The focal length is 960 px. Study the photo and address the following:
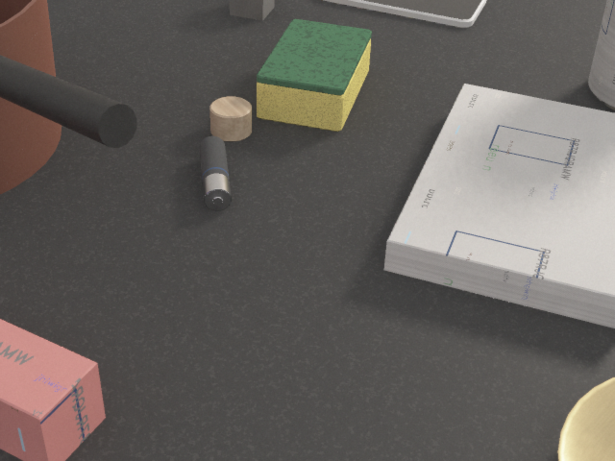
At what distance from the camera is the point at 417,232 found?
584 millimetres

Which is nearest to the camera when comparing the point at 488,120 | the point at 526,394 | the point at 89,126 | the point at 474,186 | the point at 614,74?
the point at 89,126

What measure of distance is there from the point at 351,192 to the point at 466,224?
9.7 centimetres

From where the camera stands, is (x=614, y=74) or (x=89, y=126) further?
(x=614, y=74)

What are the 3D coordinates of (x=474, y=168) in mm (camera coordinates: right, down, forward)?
(111, -41, 642)

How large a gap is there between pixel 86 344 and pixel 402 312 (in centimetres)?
18.2

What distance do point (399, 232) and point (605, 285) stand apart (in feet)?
0.41

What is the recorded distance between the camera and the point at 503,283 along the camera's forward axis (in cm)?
56.6

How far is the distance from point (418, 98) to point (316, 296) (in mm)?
252

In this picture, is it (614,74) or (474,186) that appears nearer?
(474,186)

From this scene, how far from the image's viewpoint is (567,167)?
2.120 ft

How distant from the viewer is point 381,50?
0.83 meters

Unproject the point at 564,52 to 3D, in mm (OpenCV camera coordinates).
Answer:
(223, -155, 833)

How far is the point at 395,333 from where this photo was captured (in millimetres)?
549

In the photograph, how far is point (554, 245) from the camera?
1.899 ft

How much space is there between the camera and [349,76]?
0.71 metres

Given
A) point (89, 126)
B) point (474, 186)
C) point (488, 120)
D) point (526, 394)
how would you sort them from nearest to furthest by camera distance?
point (89, 126) → point (526, 394) → point (474, 186) → point (488, 120)

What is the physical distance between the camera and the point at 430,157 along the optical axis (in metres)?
0.65

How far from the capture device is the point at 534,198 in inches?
24.28

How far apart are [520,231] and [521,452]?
154 mm

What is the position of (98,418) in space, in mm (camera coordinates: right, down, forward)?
(-106, 95, 486)

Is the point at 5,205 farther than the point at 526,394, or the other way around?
the point at 5,205

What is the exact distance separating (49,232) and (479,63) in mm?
395
